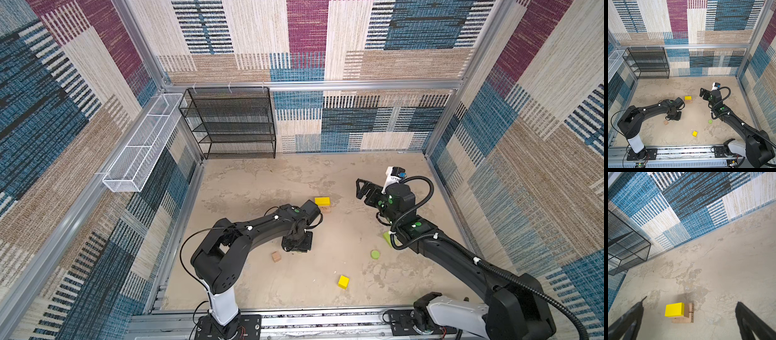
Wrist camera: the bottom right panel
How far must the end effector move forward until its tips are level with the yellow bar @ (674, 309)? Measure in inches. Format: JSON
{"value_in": 4.7}

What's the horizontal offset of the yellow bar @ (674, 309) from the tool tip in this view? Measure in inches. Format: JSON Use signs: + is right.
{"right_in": -1.6}

